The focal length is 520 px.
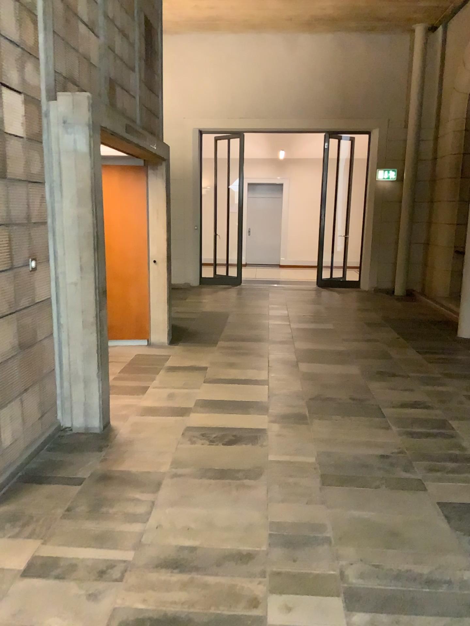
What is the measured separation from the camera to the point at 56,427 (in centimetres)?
364

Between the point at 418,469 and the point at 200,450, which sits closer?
the point at 418,469

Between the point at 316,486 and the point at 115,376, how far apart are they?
7.97 ft

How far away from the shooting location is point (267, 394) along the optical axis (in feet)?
14.4

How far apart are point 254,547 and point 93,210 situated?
2.25m

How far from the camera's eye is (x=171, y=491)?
9.42ft

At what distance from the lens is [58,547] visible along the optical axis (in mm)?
2389

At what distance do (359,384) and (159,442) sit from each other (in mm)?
2044

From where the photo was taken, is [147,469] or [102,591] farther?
[147,469]

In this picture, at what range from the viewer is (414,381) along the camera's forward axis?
4.78 m

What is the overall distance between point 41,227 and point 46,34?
121 cm

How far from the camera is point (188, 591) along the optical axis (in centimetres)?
212

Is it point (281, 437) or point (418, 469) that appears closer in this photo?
point (418, 469)

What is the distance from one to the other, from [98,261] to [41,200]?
52 centimetres

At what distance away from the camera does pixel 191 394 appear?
14.4 feet

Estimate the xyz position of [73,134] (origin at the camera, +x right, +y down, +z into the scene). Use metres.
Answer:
(-1.03, -1.10, 3.33)

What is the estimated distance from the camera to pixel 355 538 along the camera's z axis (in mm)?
2490

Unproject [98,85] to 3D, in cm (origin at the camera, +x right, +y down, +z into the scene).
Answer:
(-111, -179, 424)

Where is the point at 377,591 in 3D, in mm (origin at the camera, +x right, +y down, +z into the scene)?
(587, 1175, 2141)

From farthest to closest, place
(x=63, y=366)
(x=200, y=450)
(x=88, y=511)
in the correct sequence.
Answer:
(x=63, y=366) > (x=200, y=450) > (x=88, y=511)

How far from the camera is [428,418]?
394cm

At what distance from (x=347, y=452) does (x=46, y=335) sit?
83.9 inches

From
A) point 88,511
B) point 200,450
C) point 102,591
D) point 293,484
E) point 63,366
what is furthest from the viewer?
point 63,366
